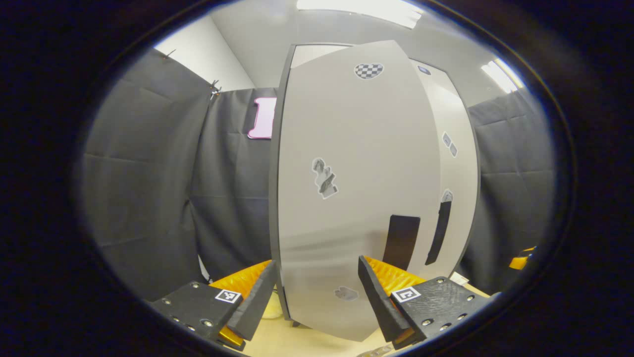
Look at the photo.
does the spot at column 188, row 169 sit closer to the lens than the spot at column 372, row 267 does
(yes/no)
No.
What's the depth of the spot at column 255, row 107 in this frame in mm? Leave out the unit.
834
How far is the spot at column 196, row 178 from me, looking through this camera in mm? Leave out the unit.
708
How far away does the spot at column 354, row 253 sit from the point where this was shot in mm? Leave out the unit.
209
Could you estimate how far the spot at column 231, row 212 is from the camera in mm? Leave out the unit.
730
